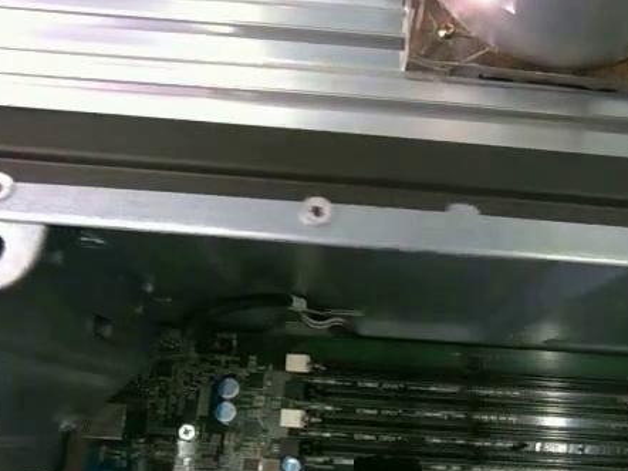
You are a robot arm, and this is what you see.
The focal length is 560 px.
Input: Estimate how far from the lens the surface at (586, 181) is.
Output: 90 mm.
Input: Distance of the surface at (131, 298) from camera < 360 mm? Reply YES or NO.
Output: YES.
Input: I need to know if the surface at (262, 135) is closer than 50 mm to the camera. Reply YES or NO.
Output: NO.
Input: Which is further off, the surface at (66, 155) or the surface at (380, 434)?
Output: The surface at (380, 434).
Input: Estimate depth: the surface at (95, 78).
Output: 292 mm.
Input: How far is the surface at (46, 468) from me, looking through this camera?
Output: 183 mm.
